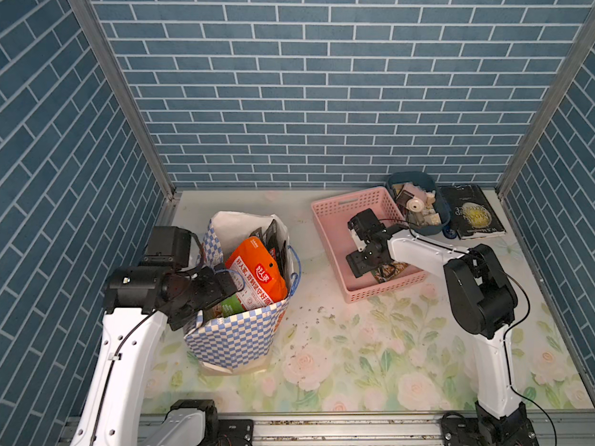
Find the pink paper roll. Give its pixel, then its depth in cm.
(415, 205), 110.6 cm
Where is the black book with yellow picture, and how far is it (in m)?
(471, 215), 1.145 m
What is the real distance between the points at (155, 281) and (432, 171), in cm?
100.4
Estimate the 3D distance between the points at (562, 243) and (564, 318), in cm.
21.1
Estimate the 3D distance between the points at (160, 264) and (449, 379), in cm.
70.3
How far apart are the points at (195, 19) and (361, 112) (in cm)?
49.6
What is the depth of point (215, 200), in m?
1.215
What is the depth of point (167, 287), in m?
0.473
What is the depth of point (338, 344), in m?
0.889
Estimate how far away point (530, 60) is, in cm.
92.9
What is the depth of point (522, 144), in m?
1.115
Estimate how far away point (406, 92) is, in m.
0.996
